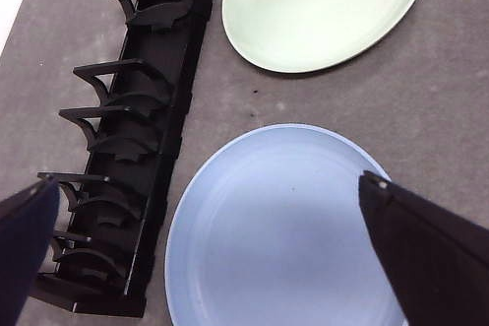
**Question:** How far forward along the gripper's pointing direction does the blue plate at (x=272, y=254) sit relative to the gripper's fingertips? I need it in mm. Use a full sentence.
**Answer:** Along where the gripper points, the separation between its tips and the blue plate at (x=272, y=254) is 171 millimetres.

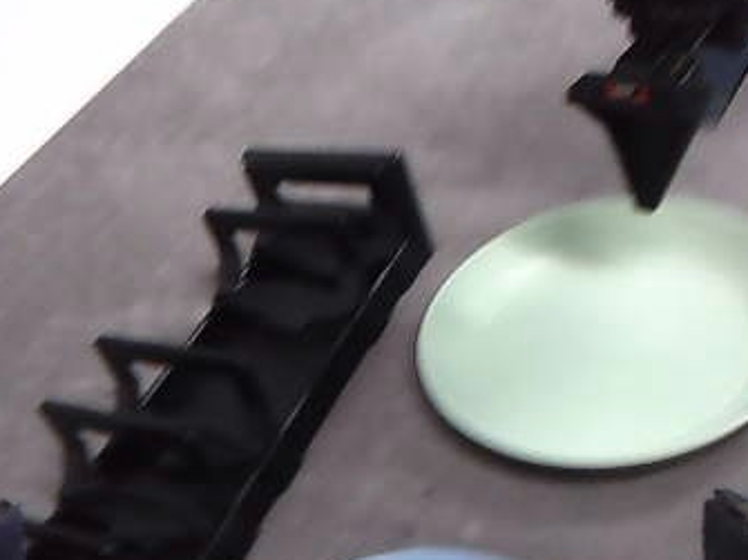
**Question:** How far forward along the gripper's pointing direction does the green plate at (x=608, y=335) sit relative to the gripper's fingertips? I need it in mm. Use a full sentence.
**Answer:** Along where the gripper points, the separation between its tips and the green plate at (x=608, y=335) is 397 millimetres.

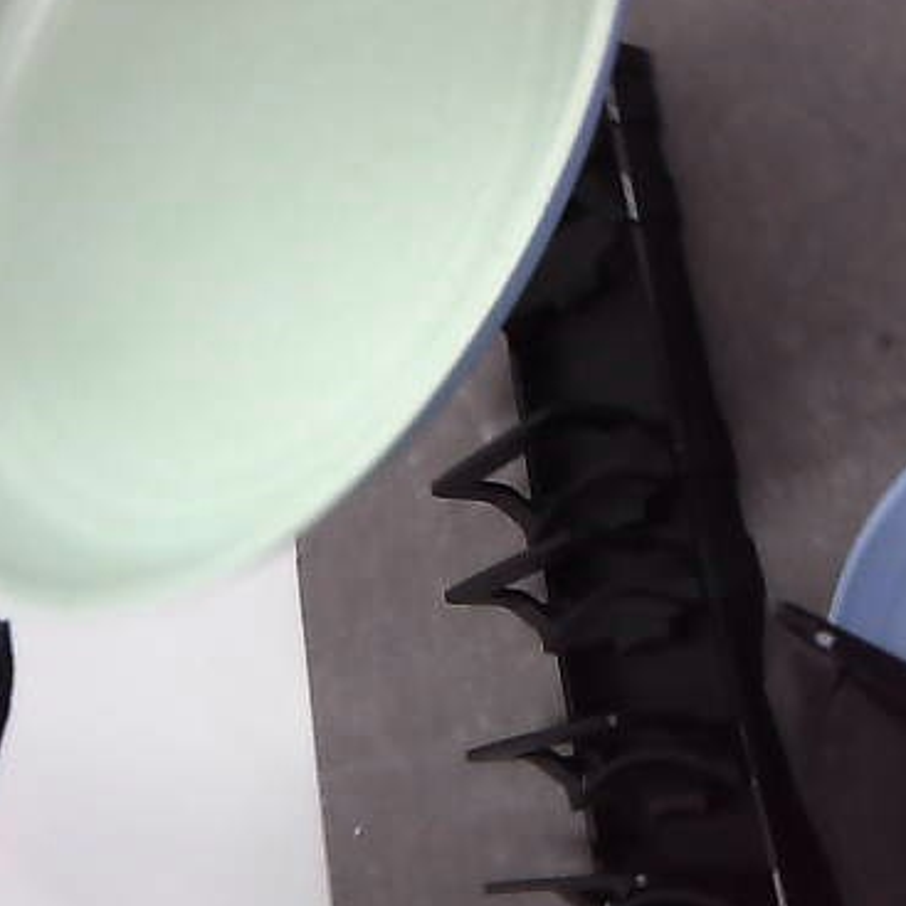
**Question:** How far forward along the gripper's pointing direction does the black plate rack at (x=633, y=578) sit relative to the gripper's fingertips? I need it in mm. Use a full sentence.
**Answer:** Along where the gripper points, the separation between its tips and the black plate rack at (x=633, y=578) is 283 millimetres.

